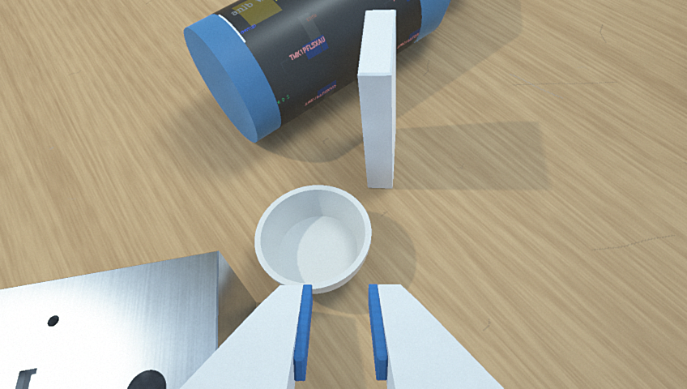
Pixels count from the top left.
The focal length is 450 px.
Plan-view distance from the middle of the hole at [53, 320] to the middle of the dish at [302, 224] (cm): 9.4
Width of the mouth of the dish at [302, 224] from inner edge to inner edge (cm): 4.6
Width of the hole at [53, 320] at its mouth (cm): 0.4
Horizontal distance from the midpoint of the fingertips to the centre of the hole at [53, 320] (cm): 10.2
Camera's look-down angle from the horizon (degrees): 56
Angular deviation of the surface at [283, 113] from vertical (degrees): 12
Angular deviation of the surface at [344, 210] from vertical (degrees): 18
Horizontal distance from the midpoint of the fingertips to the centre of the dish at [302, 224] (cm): 5.8
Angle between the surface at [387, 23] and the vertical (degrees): 90
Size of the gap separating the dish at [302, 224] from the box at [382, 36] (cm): 1.9
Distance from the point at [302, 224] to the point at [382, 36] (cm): 9.4
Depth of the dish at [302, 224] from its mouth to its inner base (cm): 1.6
